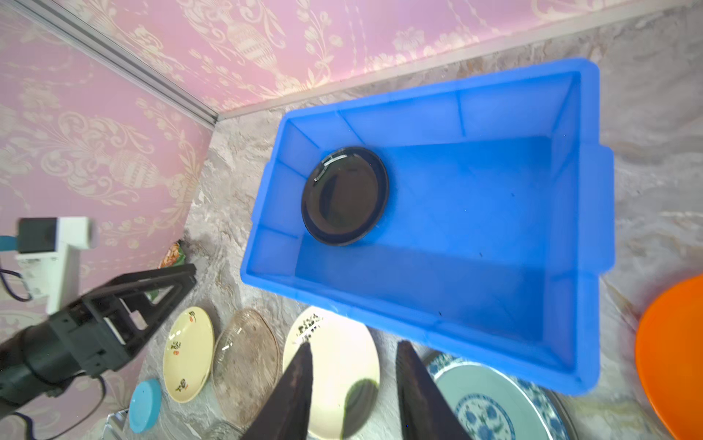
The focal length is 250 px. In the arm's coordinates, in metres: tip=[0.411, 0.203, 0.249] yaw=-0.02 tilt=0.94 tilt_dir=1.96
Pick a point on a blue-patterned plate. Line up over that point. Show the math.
Blue-patterned plate: pixel (501, 407)
Spot straight below the gripper: (428, 332)
Gap right in the picture ~ 0.042 m
Gap up in the picture ~ -0.068 m
Picture right, in the arm's axes = (cos(yaw), sin(yaw)) = (cos(-0.02), sin(-0.02)) = (1.000, -0.020)
Picture up, in the arm's axes = (-sin(yaw), cos(yaw)) = (0.020, 1.000)
Move = gap right * picture right + gap up * picture up = 0.042 * (1.000, -0.020) + (-0.068) * (0.020, 1.000) = (0.041, -0.069) m
New position = tip + move = (0.411, 0.203) + (0.041, -0.069) = (0.452, 0.134) m
Length of the move = sqrt(0.041**2 + (-0.069)**2) = 0.080 m
Lined up to begin with (within 0.02 m)? 0.080 >= 0.02, so no
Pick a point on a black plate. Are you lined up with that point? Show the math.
Black plate: pixel (345, 191)
Spot straight below the gripper: (428, 332)
Gap right in the picture ~ -0.123 m
Gap up in the picture ~ 0.183 m
Picture right, in the arm's axes = (cos(yaw), sin(yaw)) = (cos(-0.02), sin(-0.02)) = (1.000, -0.020)
Picture up, in the arm's axes = (-sin(yaw), cos(yaw)) = (0.020, 1.000)
Move = gap right * picture right + gap up * picture up = -0.123 * (1.000, -0.020) + 0.183 * (0.020, 1.000) = (-0.119, 0.185) m
New position = tip + move = (0.411, 0.203) + (-0.119, 0.185) = (0.292, 0.388) m
Length of the move = sqrt((-0.119)**2 + 0.185**2) = 0.220 m
Lined up (within 0.02 m)? 0.220 >= 0.02, so no
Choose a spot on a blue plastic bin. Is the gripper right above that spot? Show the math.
Blue plastic bin: pixel (477, 264)
Spot straight below the gripper: (428, 332)
Gap right in the picture ~ 0.043 m
Gap up in the picture ~ 0.063 m
Picture right, in the arm's axes = (cos(yaw), sin(yaw)) = (cos(-0.02), sin(-0.02)) = (1.000, -0.020)
Picture up, in the arm's axes = (-sin(yaw), cos(yaw)) = (0.020, 1.000)
Move = gap right * picture right + gap up * picture up = 0.043 * (1.000, -0.020) + 0.063 * (0.020, 1.000) = (0.044, 0.062) m
New position = tip + move = (0.411, 0.203) + (0.044, 0.062) = (0.455, 0.265) m
Length of the move = sqrt(0.044**2 + 0.062**2) = 0.076 m
Lined up (within 0.02 m)? 0.076 >= 0.02, so no
